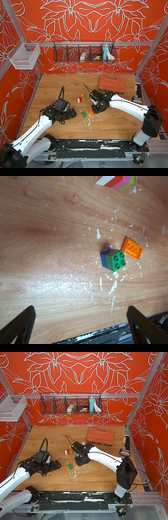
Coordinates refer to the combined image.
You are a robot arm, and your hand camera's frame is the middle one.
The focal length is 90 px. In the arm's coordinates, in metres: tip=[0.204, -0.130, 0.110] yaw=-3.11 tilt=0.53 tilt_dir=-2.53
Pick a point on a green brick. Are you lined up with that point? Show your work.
Green brick: at (117, 260)
Going straight down, the gripper lands at: (58, 276)
Error right in the image ≈ 0.105 m
Error up in the image ≈ 0.029 m
Image right, in the arm's axes = (cos(yaw), sin(yaw)) = (cos(-3.11), sin(-3.11)) = (-1.000, -0.032)
Image up, in the arm's axes = (-sin(yaw), cos(yaw)) = (0.032, -1.000)
Move = error right · image right + error up · image up = 0.105 · (-1.000, -0.032) + 0.029 · (0.032, -1.000) = (-0.104, -0.032) m
Goal = tip + move = (0.204, -0.130) + (-0.104, -0.032) = (0.100, -0.162) m
Distance to move = √((-0.104)² + (-0.032)²) = 0.109 m
Lined up (within 0.02 m)? 0.109 ≥ 0.02, so no
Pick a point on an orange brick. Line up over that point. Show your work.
Orange brick: at (133, 249)
Going straight down, the gripper lands at: (58, 276)
Error right in the image ≈ 0.192 m
Error up in the image ≈ 0.040 m
Image right, in the arm's axes = (cos(yaw), sin(yaw)) = (cos(-3.11), sin(-3.11)) = (-1.000, -0.032)
Image up, in the arm's axes = (-sin(yaw), cos(yaw)) = (0.032, -1.000)
Move = error right · image right + error up · image up = 0.192 · (-1.000, -0.032) + 0.040 · (0.032, -1.000) = (-0.191, -0.046) m
Goal = tip + move = (0.204, -0.130) + (-0.191, -0.046) = (0.013, -0.176) m
Distance to move = √((-0.191)² + (-0.046)²) = 0.196 m
Already lined up (within 0.02 m)? 0.196 ≥ 0.02, so no
